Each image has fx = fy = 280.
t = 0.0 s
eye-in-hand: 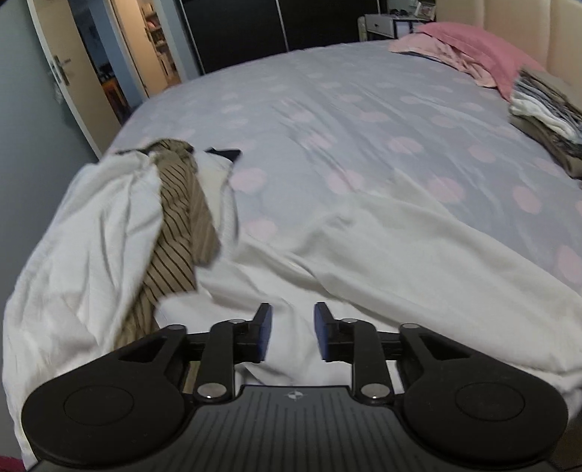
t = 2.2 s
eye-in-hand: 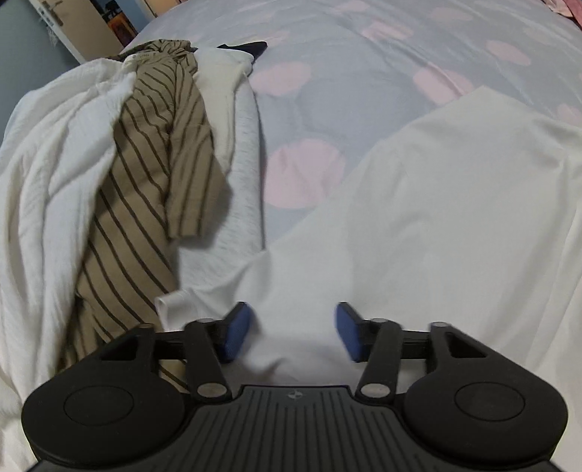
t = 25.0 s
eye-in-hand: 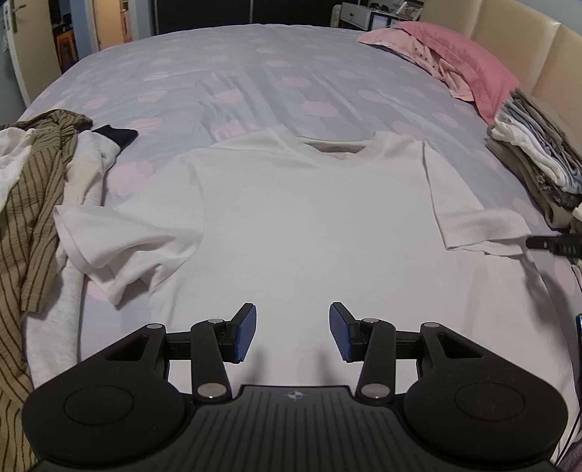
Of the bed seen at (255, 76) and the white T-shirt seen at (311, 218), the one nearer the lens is the white T-shirt.
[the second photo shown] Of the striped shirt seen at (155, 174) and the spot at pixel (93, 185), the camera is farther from the striped shirt seen at (155, 174).
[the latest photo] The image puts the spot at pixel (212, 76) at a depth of fifty-seven centimetres.
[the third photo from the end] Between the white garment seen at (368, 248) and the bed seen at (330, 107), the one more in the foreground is the white garment.
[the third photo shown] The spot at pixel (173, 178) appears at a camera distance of thirty-three centimetres.
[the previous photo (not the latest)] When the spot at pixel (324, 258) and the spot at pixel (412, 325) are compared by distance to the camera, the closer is the spot at pixel (412, 325).
